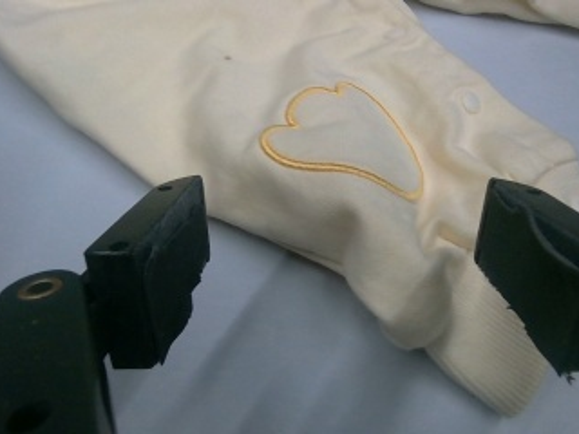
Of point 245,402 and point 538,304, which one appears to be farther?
point 245,402

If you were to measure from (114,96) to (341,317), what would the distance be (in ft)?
0.372

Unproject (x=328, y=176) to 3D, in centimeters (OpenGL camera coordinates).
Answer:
(1.0, 1.1, -10.3)

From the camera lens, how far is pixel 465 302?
0.099 metres

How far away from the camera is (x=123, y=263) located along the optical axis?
0.070 m

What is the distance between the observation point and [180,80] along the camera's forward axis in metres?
0.154

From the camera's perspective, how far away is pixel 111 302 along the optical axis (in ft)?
0.233

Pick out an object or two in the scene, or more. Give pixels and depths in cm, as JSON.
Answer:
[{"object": "ribbed cuff", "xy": [484, 348], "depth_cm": 9.6}]

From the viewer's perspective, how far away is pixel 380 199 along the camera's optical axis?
3.99 inches

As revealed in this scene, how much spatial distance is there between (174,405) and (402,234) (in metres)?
0.075

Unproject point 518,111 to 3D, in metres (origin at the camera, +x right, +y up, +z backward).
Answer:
(0.092, 0.042, -0.150)

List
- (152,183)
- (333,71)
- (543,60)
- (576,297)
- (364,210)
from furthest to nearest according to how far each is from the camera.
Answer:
(543,60) > (333,71) > (152,183) > (364,210) > (576,297)

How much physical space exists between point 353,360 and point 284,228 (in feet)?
0.141

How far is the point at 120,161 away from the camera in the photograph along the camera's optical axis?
141mm

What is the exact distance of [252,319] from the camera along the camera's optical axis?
0.118 meters

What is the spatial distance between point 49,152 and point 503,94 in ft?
0.635

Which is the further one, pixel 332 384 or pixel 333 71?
pixel 333 71

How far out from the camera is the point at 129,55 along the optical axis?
6.28 inches
